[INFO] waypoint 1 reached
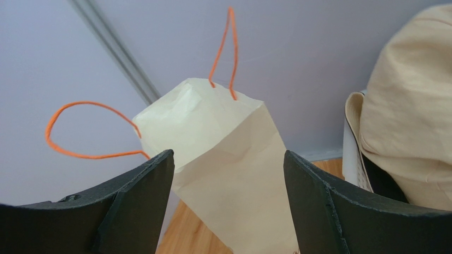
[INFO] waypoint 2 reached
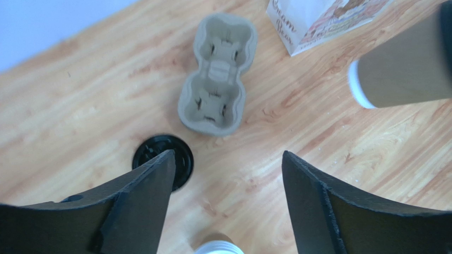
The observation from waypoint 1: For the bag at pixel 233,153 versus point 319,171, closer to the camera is point 319,171.
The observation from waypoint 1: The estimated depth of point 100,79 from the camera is 465 mm.
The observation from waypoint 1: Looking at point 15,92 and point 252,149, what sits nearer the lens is point 252,149.
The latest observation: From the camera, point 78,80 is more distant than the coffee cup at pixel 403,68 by 216 mm.
